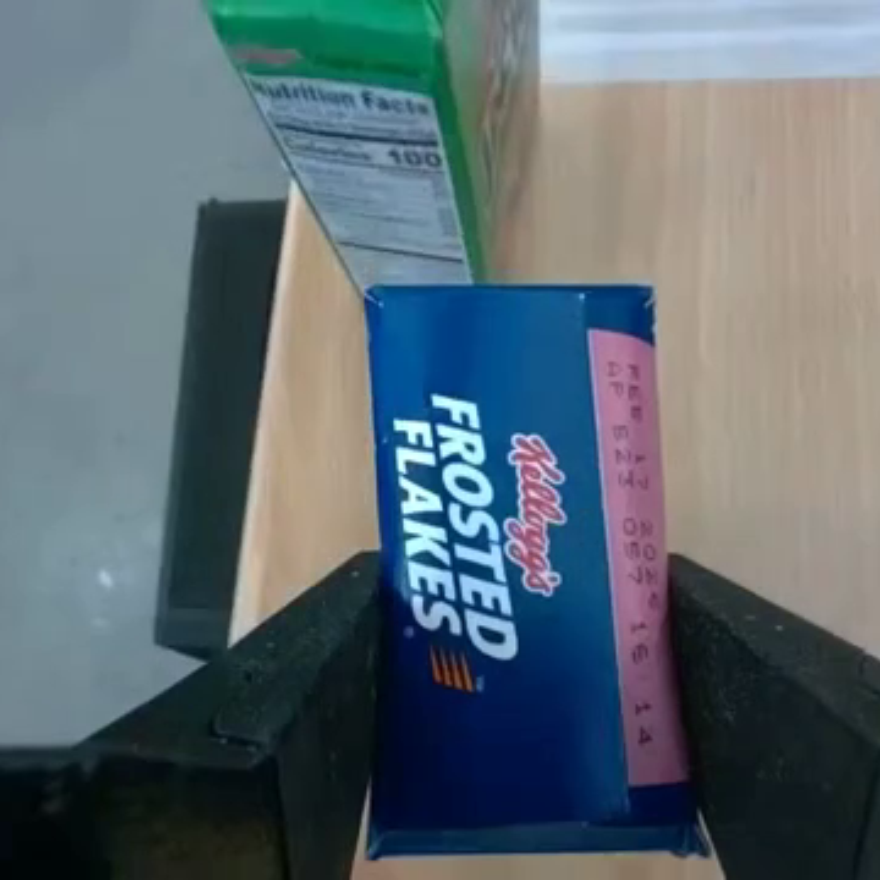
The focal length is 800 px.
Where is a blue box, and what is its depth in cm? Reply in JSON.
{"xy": [502, 563], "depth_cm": 9.0}
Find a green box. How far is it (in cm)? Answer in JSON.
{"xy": [392, 123], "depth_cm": 14.8}
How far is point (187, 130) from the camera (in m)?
1.418
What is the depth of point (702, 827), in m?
0.090
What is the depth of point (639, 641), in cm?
8.9
